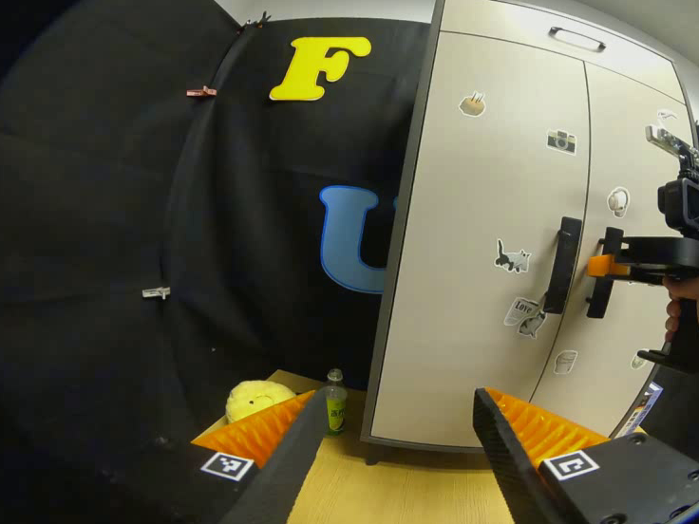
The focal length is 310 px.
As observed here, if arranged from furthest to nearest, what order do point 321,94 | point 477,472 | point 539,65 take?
point 321,94, point 477,472, point 539,65

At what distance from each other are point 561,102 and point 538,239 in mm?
253

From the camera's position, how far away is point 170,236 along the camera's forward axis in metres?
0.826

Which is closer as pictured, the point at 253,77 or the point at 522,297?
the point at 522,297

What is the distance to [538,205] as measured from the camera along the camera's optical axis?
0.350m

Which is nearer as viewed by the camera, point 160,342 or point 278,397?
point 278,397

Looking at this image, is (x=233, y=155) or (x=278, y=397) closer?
(x=278, y=397)

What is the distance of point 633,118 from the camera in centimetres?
27.6

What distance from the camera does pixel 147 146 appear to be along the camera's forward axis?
0.655 meters

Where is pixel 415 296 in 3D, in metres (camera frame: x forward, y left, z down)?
(0.413, -0.091, 0.055)

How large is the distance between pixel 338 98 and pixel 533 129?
0.614 metres

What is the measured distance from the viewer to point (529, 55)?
317mm

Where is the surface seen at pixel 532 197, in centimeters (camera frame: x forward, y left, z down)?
(35.1, -24.7, -10.0)

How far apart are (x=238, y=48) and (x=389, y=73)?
55.4cm

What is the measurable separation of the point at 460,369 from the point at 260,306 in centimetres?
65.3

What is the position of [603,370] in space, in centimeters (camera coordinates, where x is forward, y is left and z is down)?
(33.8, -40.4, 21.2)

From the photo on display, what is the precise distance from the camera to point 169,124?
0.698m

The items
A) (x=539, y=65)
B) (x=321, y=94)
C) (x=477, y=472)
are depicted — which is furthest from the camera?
(x=321, y=94)

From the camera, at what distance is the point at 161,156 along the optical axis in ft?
2.359

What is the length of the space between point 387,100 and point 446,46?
0.413 metres

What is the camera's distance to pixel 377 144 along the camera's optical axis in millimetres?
760

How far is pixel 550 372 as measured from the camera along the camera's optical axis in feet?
1.199

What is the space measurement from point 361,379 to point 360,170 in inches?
27.07
